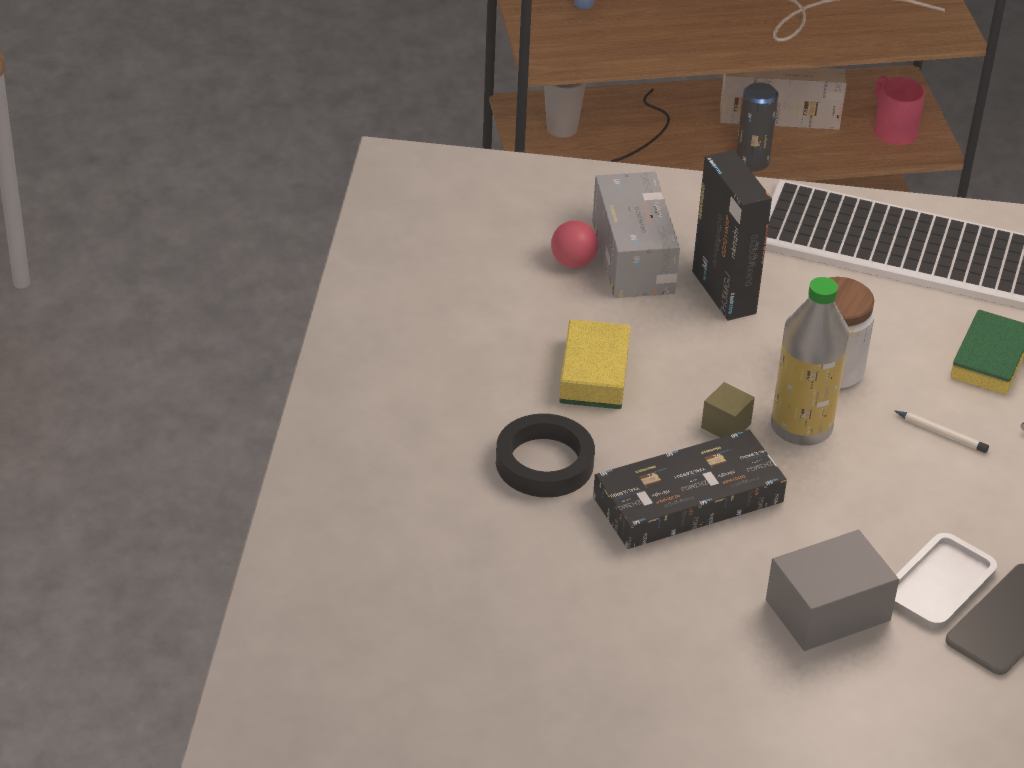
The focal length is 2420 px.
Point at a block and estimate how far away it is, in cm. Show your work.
Location: (727, 411)
Opposite edges: (716, 435), (739, 389)
Apparent size = √((739 - 716)² + (435 - 389)²) = 51 px
Actual size ≈ 5.6 cm
Distance from the camera = focal length × actual size / apparent size = 2420 × 5.6 / 51 = 265.7 cm
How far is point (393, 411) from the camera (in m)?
2.696
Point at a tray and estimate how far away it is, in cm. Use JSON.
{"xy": [942, 580], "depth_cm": 252.9}
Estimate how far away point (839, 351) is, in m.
2.597
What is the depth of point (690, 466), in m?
2.596
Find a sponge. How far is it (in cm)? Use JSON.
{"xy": [990, 352], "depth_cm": 276.6}
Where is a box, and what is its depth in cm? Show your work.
Location: (731, 234)
Opposite edges: (723, 314), (740, 158)
Apparent size = √((740 - 723)² + (314 - 158)²) = 157 px
Actual size ≈ 18.8 cm
Distance from the camera = focal length × actual size / apparent size = 2420 × 18.8 / 157 = 289.8 cm
